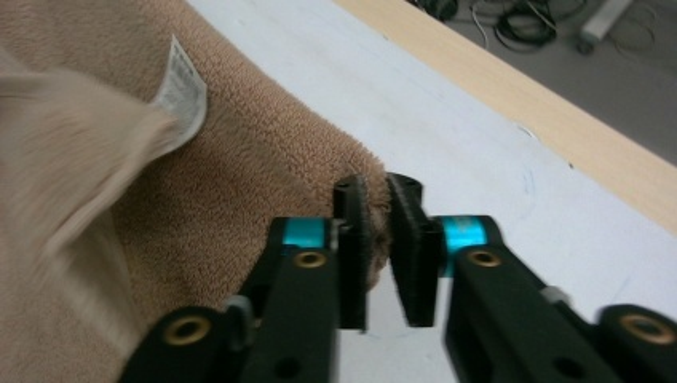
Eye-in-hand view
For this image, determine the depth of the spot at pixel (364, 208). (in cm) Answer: 9.3 centimetres.
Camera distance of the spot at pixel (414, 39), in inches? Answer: 13.8 inches.
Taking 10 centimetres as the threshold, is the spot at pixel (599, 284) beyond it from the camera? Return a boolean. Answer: True
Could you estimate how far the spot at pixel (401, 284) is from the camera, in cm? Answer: 9.1 centimetres.
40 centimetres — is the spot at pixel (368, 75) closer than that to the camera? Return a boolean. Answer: True
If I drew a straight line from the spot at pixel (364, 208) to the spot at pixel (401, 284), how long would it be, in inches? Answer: 0.9 inches.
